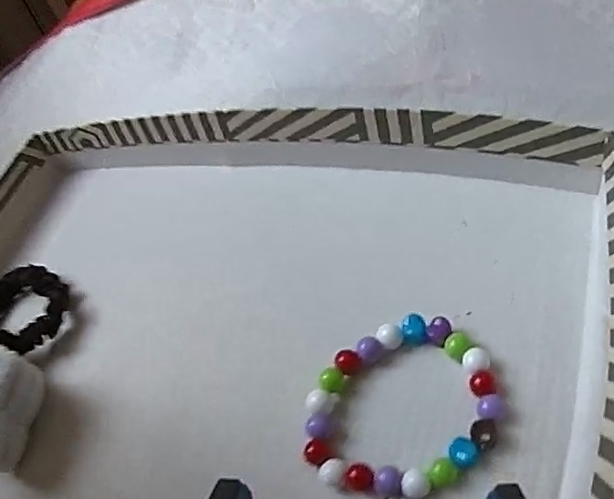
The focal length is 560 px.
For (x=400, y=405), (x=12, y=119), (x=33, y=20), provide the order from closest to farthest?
1. (x=400, y=405)
2. (x=12, y=119)
3. (x=33, y=20)

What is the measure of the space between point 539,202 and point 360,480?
141 mm

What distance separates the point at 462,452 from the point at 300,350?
0.246 ft

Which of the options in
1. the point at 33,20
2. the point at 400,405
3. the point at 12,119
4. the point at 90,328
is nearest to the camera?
the point at 400,405

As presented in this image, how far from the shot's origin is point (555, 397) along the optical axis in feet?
0.56

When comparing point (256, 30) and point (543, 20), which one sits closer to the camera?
point (543, 20)

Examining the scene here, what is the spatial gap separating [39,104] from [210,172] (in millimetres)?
186

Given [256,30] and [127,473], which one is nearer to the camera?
[127,473]

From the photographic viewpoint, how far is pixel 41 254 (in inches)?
11.82

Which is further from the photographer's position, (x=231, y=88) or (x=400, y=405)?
(x=231, y=88)

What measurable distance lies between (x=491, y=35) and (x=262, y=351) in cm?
19.5

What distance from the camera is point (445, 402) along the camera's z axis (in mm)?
182

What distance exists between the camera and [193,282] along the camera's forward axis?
25.0 centimetres

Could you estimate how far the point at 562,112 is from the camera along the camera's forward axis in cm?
24.6

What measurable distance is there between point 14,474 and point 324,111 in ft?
0.70

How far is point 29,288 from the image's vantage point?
0.28 metres

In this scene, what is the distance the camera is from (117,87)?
0.35m

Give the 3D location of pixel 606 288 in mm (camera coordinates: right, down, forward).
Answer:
(107, 11, 180)

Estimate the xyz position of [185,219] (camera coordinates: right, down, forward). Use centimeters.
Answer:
(-6.1, -1.6, 27.9)

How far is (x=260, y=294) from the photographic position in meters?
0.23

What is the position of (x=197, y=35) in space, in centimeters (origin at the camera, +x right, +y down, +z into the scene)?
(-7.1, -13.9, 33.7)

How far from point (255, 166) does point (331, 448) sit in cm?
15.8

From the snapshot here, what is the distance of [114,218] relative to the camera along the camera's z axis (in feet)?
0.98
